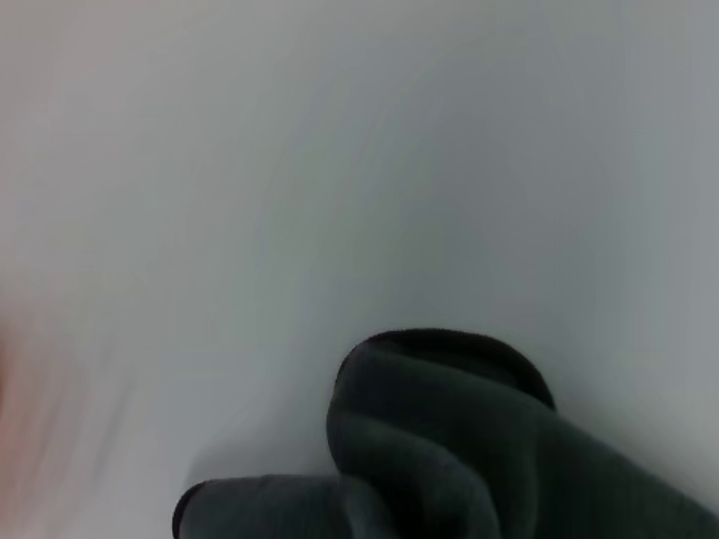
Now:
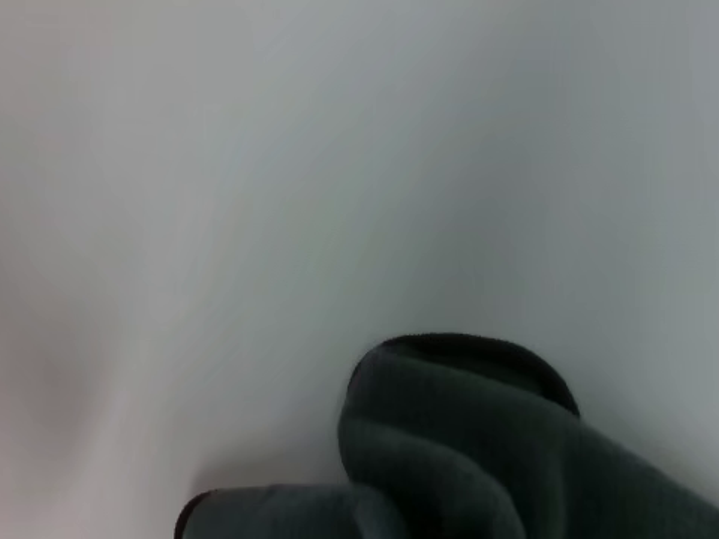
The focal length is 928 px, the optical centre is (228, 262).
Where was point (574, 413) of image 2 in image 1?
[548, 405]
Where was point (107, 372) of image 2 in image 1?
[104, 371]
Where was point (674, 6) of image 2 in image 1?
[639, 14]
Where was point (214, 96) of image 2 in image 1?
[203, 104]
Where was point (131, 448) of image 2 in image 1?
[129, 443]
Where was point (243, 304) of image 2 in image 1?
[234, 304]
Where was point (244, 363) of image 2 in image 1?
[236, 360]
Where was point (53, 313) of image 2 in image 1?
[51, 315]
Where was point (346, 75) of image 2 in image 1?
[329, 83]
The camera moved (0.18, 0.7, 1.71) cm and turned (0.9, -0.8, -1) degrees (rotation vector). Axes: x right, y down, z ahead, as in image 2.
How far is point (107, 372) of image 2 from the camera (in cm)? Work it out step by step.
Match in image 1: (104, 371)
Lens distortion: small
Corrected for the turn = (104, 371) rotated by (-0.9, 0.8, 1) degrees = (115, 384)
Parallax in y = 384 - 372 = 12 px
Pixels from centre = 384 - 262 = 122 px
Depth = (focal length * move down - pixels from centre * move ahead) / parallax = (928 * 0.7 - 122 * 1.71) / 12 = (649.6 - 208.62) / 12 = 440.98 / 12 = 36.7 cm
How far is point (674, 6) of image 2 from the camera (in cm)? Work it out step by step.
Match in image 1: (639, 14)
Lens distortion: small
Corrected for the turn = (639, 14) rotated by (-0.9, 0.8, 1) degrees = (657, 35)
Parallax in y = 35 - 6 = 29 px
Pixels from centre = 35 - 262 = -227 px
Depth = (focal length * move down - pixels from centre * move ahead) / parallax = (928 * 0.7 - (-227) * 1.71) / 29 = (649.6 - (-388.17)) / 29 = 1037.77 / 29 = 35.8 cm
